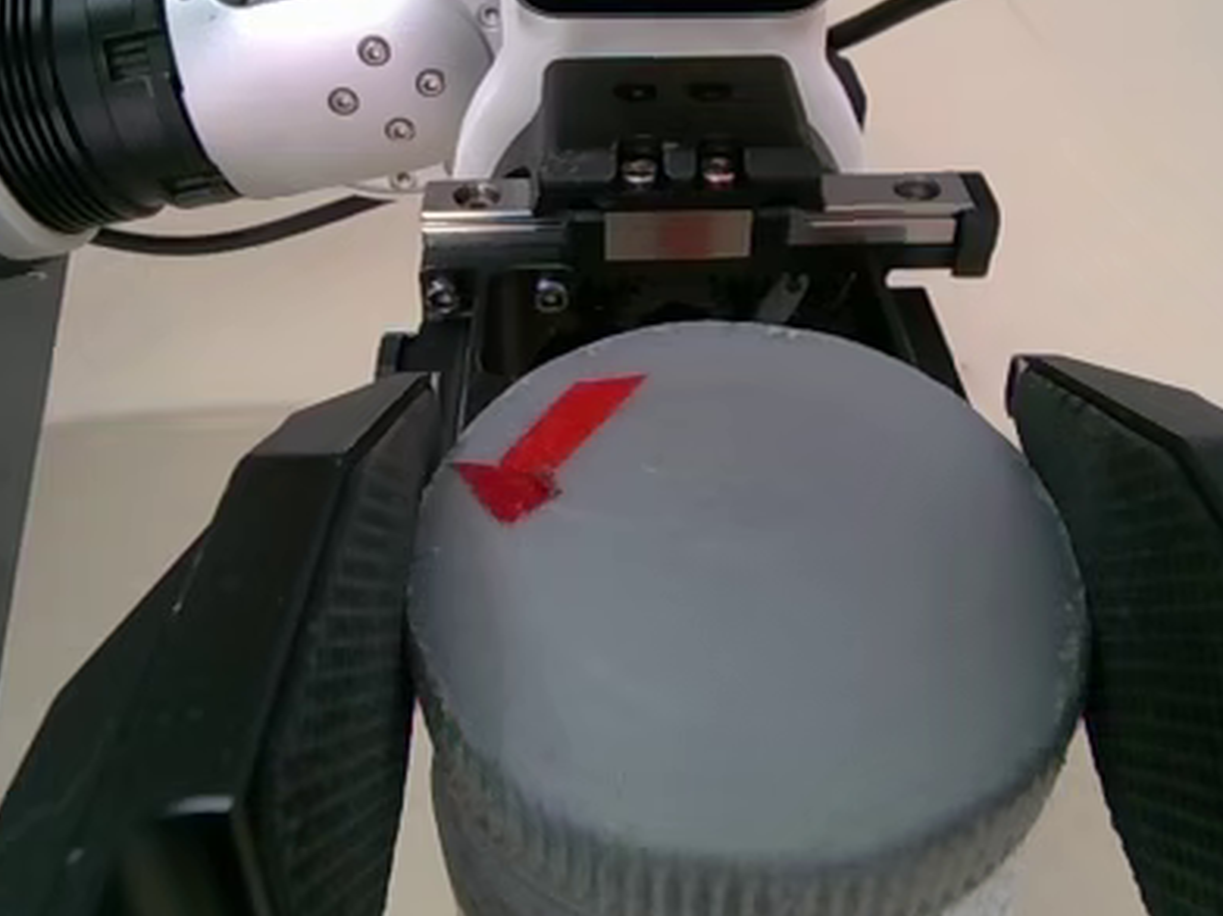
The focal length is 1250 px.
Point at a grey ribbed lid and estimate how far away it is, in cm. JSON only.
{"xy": [749, 689], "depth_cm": 8.0}
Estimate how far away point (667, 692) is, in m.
0.079
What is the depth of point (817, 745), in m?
0.077
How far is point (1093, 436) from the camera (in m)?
0.090
